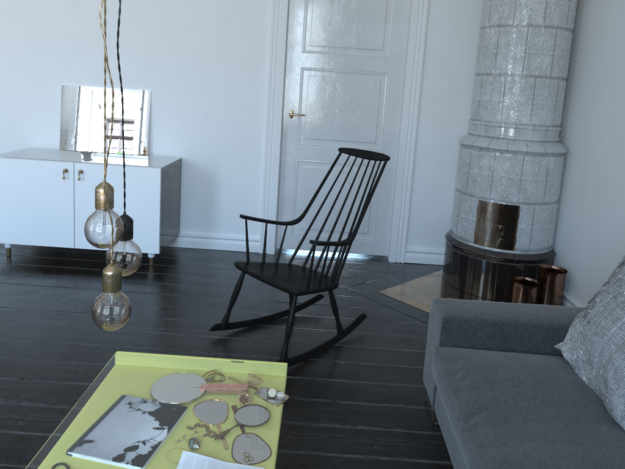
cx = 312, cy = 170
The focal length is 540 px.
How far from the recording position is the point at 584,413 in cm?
171

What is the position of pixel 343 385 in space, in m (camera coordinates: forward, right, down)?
(2.49, 0.14, 1.00)

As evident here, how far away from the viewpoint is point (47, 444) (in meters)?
7.61

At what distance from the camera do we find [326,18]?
162 inches

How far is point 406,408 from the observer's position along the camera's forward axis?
2.34m

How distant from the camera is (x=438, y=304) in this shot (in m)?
2.28

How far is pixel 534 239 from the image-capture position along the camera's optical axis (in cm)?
359

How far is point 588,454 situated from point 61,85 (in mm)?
4081

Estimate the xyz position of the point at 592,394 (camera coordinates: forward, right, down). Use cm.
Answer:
(182, 95, 76)

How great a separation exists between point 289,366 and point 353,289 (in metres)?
1.16

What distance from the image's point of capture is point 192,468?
9238mm

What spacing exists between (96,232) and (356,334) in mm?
2222

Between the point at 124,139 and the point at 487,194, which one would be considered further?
the point at 124,139

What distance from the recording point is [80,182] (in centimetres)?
372

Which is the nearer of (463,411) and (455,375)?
(463,411)

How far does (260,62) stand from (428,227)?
1.85 meters

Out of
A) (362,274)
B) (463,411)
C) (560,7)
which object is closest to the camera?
(463,411)

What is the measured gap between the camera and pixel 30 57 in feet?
13.6

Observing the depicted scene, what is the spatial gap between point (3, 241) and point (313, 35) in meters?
2.69

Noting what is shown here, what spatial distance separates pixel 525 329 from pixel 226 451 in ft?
29.4

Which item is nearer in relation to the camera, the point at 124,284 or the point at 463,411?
the point at 463,411

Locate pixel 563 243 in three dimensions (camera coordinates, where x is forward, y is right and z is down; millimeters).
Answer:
(3644, 1699, 499)

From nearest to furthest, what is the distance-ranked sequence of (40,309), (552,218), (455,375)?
1. (455,375)
2. (40,309)
3. (552,218)
